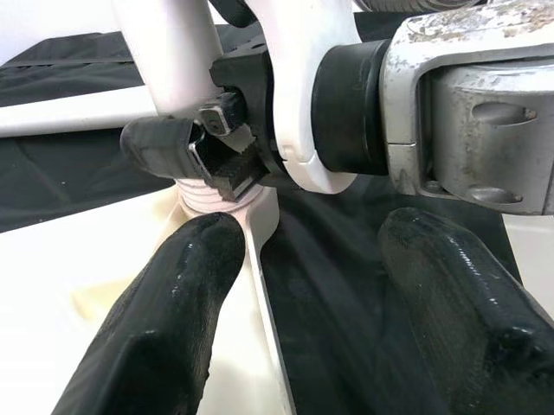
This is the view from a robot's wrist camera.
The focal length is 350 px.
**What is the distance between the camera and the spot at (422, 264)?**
3.0 inches

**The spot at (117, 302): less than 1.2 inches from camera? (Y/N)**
N

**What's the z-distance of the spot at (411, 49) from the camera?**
3.3 inches

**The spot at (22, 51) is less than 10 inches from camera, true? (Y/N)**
N

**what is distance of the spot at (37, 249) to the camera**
8.5 inches

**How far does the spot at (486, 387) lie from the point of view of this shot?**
2.3 inches

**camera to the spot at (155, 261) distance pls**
2.8 inches

